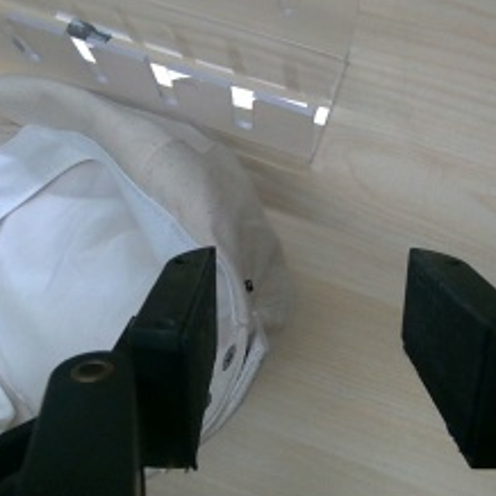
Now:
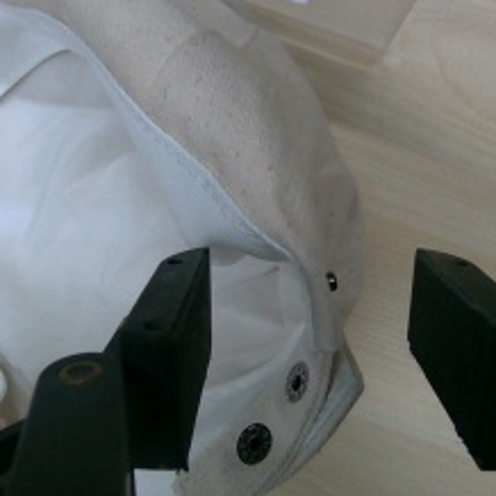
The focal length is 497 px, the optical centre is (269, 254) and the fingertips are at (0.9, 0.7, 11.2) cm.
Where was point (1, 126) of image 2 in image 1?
[34, 213]
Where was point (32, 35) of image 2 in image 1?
[66, 149]
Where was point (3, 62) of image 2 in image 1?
[42, 168]
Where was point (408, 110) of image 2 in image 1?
[330, 200]
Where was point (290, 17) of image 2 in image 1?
[243, 138]
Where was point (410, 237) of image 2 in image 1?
[336, 293]
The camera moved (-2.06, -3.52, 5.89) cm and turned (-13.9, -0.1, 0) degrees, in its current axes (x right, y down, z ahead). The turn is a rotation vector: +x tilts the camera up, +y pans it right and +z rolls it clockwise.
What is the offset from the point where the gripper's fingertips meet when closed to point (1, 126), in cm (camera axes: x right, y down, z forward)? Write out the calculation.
Same point in image 1: (34, 213)
Lens distortion: small
With the camera's turn undone = (34, 213) rotated by (13.9, 0.1, 0) degrees = (23, 87)
Parallax in y = 87 - 126 = -39 px
Pixels from centre = 87 - 254 = -167 px
Depth = (focal length · move down - pixels from centre · move ahead) / parallax = (497 · (-3.52) - (-167) · 5.89) / (-39) = (-1749.44 - (-983.63)) / (-39) = -765.81 / (-39) = 19.6 cm
Right of the camera = (x - centre x) · depth / focal length = (1 - 269) · 19.6 / 497 = -10.6 cm
Down from the camera = (y - centre y) · depth / focal length = (126 - 254) · 19.6 / 497 = -5.0 cm
Offset = (right, down, depth) - fingertips = (-10.6, -5.0, 19.6) - (0.9, 0.7, 11.2) = (-11.5, -5.7, 8.4) cm
Between the fingers? no
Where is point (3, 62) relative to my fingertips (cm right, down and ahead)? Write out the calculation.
Same point in image 1: (42, 168)
Lens distortion: small
With the camera's turn undone = (42, 168) rotated by (13.9, 0.1, 0) degrees = (26, 36)
Parallax in y = 36 - 62 = -26 px
Pixels from centre = 36 - 254 = -218 px
Depth = (focal length · move down - pixels from centre · move ahead) / parallax = (497 · (-3.52) - (-218) · 5.89) / (-26) = (-1749.44 - (-1284.02)) / (-26) = -465.42 / (-26) = 17.9 cm
Right of the camera ≈ -9.7 cm
Down from the camera ≈ -7.0 cm
Offset = (right, down, depth) - fingertips = (-9.7, -7.0, 17.9) - (0.9, 0.7, 11.2) = (-10.6, -7.7, 6.7) cm
Between the fingers? no
